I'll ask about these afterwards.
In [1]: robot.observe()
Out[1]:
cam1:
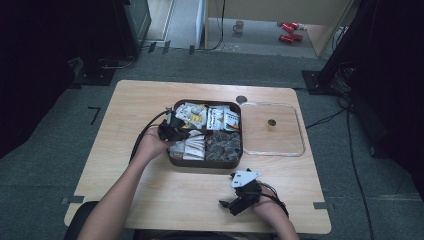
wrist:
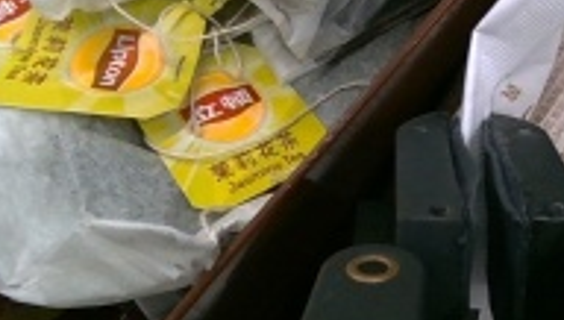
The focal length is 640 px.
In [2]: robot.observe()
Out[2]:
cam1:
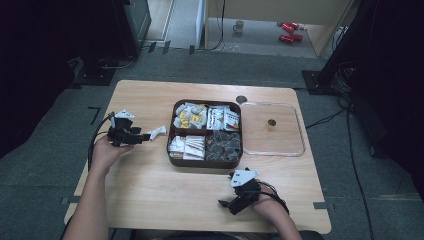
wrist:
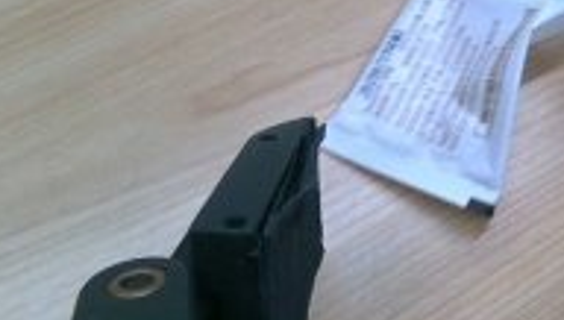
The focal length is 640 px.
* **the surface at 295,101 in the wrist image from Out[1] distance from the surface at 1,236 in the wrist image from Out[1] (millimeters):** 51
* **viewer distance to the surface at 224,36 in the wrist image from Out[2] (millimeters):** 167
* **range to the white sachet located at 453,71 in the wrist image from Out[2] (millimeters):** 155
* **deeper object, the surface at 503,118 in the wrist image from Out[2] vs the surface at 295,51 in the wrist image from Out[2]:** surface at 295,51 in the wrist image from Out[2]
